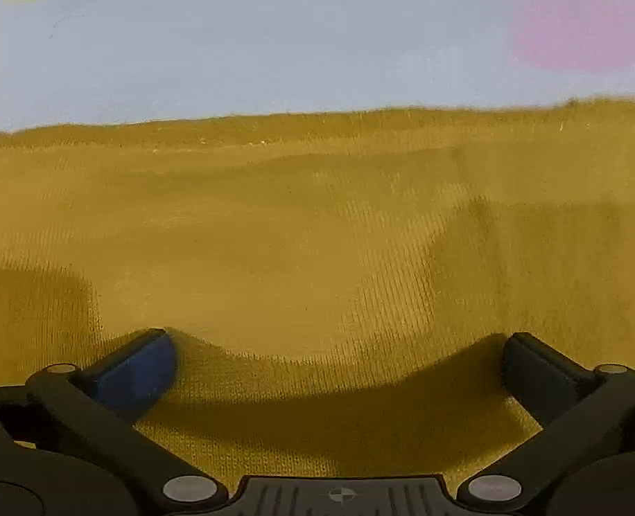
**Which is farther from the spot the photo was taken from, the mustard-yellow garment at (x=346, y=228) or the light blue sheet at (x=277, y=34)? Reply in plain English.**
Between the mustard-yellow garment at (x=346, y=228) and the light blue sheet at (x=277, y=34), the one lying at greater depth is the light blue sheet.

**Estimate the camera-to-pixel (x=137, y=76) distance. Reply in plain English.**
The range from the camera to pixel (x=137, y=76) is 200 mm.

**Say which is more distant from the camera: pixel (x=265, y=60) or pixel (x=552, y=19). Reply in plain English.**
Between pixel (x=265, y=60) and pixel (x=552, y=19), the object deeper in the scene is pixel (x=552, y=19).

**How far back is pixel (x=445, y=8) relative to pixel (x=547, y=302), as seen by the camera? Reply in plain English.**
Pixel (x=445, y=8) is more remote from the camera than pixel (x=547, y=302) by 90 mm.

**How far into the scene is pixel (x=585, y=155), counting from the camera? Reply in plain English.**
Along the camera's viewing axis, pixel (x=585, y=155) is 183 mm out.

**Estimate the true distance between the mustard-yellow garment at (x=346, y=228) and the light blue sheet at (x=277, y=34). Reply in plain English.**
Measured in 3D, the distance from the mustard-yellow garment at (x=346, y=228) to the light blue sheet at (x=277, y=34) is 113 mm.

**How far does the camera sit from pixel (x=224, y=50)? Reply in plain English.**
The estimated depth of pixel (x=224, y=50) from the camera is 210 mm.

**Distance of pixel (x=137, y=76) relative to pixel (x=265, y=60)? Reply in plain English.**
The distance from pixel (x=265, y=60) to pixel (x=137, y=76) is 56 mm.

